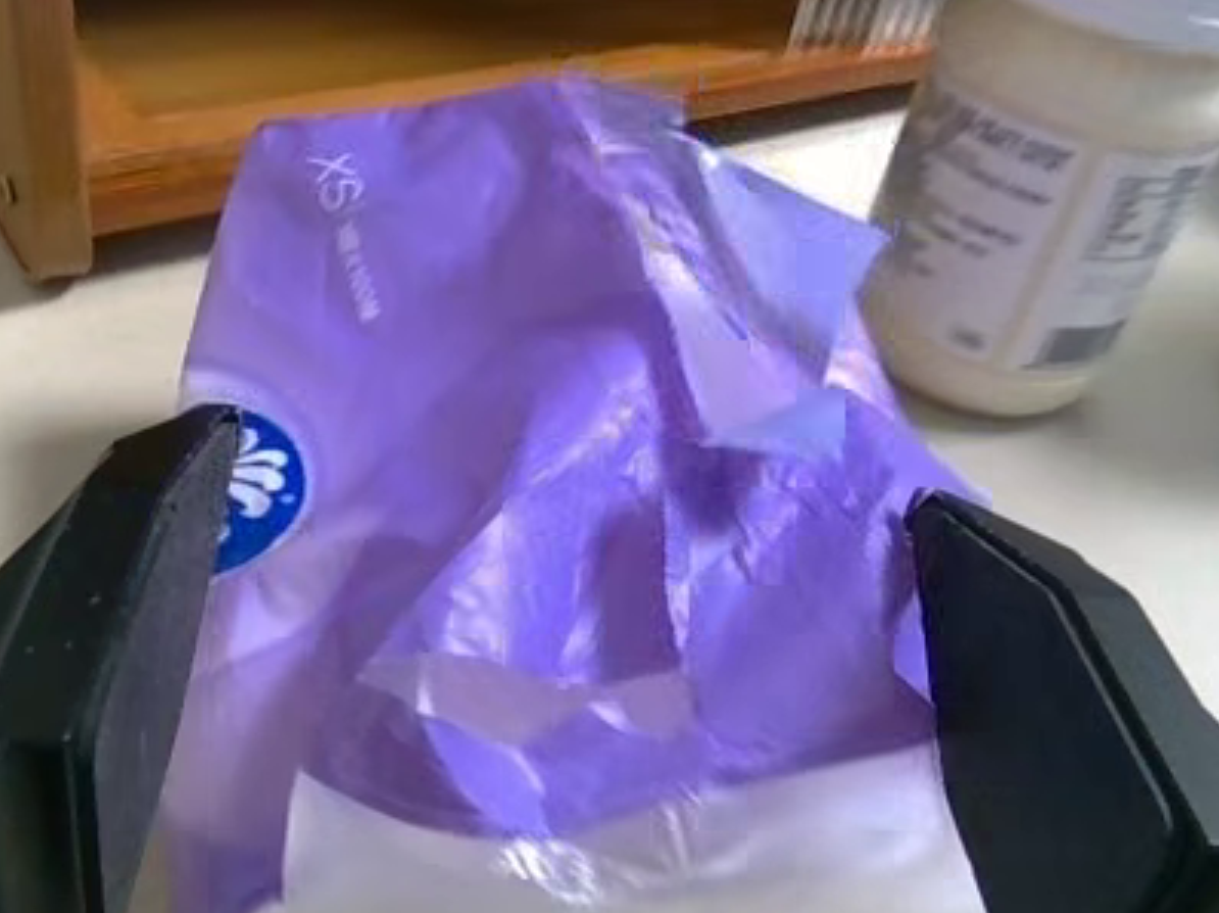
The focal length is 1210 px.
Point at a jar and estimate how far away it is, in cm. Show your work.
Pixel: (1119, 4)
Opposite edges: (924, 84), (1193, 195)
Size in the image = sqrt((1193 - 924)**2 + (195 - 84)**2) = 291 px
Physical size ~ 5.0 cm
Depth = focal length * physical size / size in the image = 1210 * 5.0 / 291 = 20.8 cm
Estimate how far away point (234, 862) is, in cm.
10.0
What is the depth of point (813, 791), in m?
0.098
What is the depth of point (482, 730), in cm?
9.1
